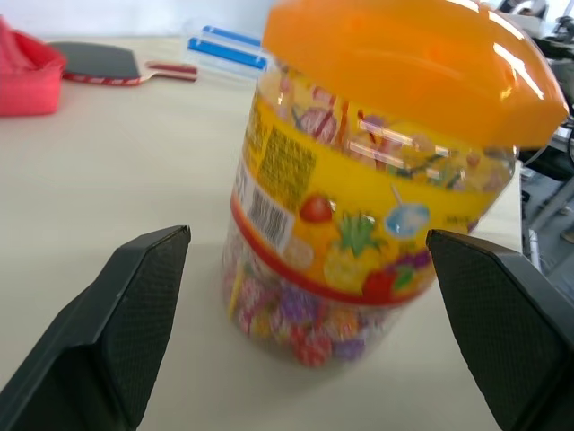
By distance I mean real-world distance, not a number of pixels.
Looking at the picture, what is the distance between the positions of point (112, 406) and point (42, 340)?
1.7cm

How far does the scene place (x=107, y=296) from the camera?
6.3 centimetres

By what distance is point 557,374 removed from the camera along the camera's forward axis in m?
0.06

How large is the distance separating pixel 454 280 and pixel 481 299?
0.01m

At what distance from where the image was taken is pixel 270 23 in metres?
0.14

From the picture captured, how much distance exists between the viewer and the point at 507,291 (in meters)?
0.07

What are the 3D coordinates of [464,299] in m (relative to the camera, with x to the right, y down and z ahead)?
(0.043, 0.020, 0.083)

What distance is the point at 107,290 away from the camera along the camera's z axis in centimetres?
6.4

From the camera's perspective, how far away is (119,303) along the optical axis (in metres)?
0.06

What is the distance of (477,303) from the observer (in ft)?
0.26

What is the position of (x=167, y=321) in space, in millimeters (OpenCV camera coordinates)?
(-27, 24, 81)

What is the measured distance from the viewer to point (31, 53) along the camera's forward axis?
1.378 ft

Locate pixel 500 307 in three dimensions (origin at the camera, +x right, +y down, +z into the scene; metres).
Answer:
(0.043, 0.018, 0.070)

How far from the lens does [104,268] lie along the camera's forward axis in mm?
70
